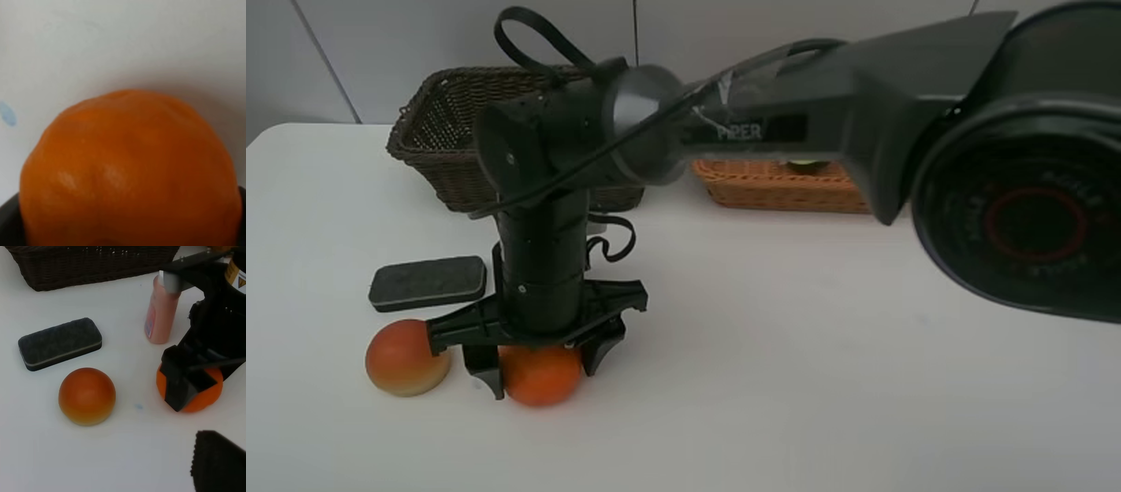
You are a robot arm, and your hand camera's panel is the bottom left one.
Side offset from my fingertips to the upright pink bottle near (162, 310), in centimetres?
right: 9.8
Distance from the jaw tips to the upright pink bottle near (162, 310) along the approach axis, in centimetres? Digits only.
31.5
